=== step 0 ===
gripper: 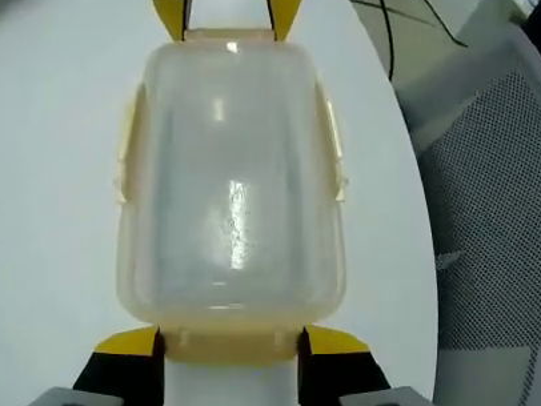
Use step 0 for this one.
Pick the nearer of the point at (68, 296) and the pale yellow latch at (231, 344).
It looks like the pale yellow latch at (231, 344) is nearer.
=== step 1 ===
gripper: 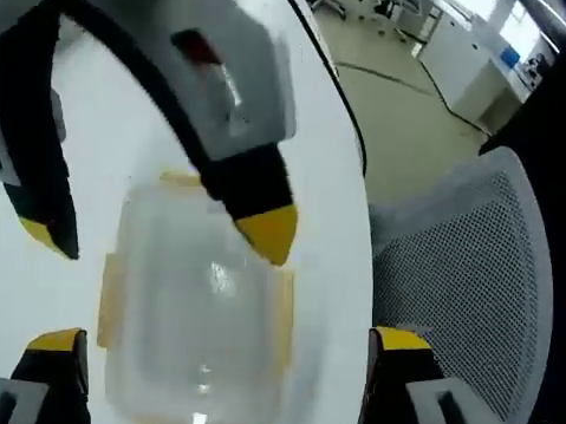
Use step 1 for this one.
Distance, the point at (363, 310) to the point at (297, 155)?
Just about 17.7 centimetres.
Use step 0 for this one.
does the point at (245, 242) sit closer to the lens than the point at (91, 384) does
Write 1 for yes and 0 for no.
0
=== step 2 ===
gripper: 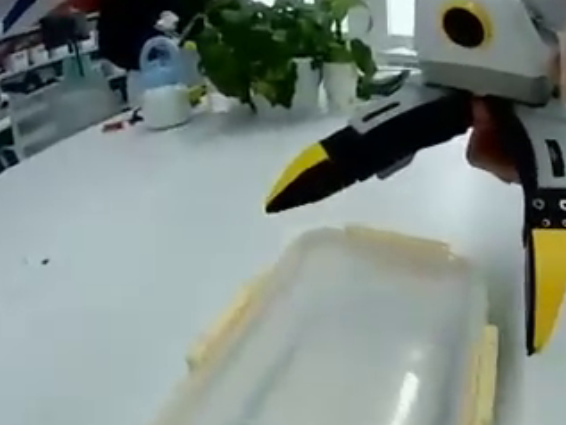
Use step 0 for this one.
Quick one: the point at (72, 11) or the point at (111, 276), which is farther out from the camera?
The point at (72, 11) is further away.
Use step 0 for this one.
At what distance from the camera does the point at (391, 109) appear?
Around 27.3 centimetres.
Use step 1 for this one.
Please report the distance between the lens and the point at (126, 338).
Approximately 16.7 centimetres.
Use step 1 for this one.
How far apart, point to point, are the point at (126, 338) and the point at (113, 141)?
Around 21.6 centimetres.
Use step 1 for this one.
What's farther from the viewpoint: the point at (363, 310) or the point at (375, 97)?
Looks like the point at (375, 97).
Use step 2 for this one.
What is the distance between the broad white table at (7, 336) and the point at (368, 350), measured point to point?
About 30.2 centimetres apart.
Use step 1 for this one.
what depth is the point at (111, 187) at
21.3 centimetres from the camera.
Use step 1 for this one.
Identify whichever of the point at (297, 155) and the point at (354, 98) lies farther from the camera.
the point at (354, 98)
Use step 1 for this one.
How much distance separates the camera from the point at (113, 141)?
Close to 23.2 centimetres.
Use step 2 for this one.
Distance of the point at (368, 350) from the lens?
I'd estimate 22.4 centimetres.
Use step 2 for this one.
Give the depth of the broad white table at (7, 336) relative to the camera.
The broad white table at (7, 336) sits about 25.6 centimetres away.
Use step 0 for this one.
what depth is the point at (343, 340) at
The depth is 9.8 centimetres.
